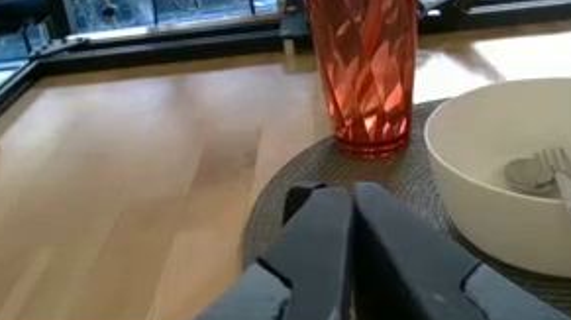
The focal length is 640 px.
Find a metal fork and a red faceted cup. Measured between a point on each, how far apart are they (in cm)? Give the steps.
Metal fork: pixel (554, 160), depth ~ 41.4 cm
Red faceted cup: pixel (367, 52), depth ~ 44.6 cm
Difference across the image ~ 13.9 cm
Depth difference = 44.6 - 41.4 = 3.2 cm
Straight-line distance = sqrt(difference across the image**2 + depth difference**2) = sqrt(13.9**2 + 3.2**2) = 14.3 cm
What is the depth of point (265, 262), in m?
0.07
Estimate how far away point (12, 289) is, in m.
0.39
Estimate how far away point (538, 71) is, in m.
0.60
